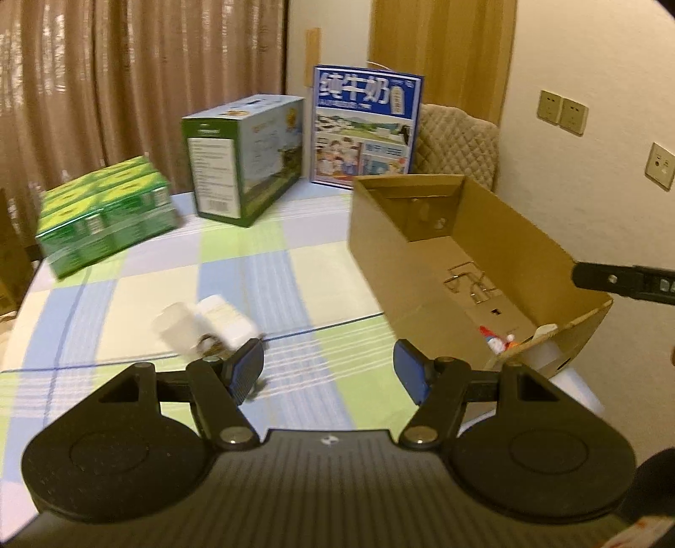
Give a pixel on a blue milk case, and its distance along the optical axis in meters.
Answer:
[364,130], 0.612 meters

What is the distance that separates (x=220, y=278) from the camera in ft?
1.476

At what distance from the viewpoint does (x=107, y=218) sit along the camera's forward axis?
432 mm

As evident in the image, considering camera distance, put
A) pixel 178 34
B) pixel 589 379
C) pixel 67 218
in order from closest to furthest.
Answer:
pixel 67 218, pixel 589 379, pixel 178 34

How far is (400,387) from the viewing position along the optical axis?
0.326 metres

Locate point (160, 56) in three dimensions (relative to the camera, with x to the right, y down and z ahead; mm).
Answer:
(-754, -946, 1017)

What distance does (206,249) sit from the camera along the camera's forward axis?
1.651 feet

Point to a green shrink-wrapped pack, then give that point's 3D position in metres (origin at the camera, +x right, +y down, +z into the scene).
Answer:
[105,210], at (-0.376, -0.097, 0.426)

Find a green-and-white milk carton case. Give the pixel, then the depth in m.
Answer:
(244, 160), 0.490 m

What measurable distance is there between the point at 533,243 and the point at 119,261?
656 millimetres

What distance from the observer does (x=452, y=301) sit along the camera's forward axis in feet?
0.817

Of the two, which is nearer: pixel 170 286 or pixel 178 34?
pixel 170 286

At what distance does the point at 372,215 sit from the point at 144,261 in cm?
37.7

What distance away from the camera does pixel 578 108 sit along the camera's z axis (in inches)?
22.15

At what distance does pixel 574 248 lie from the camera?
2.275 ft

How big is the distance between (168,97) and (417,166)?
1.149 meters

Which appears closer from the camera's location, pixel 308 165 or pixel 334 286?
pixel 334 286

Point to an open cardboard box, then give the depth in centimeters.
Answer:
[379, 235], 38.3 centimeters

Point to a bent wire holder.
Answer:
[476, 280]

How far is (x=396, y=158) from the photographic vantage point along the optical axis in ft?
2.054

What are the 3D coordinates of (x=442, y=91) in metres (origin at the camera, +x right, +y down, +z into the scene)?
(0.304, -0.478, 0.716)

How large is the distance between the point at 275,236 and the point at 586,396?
1.818ft
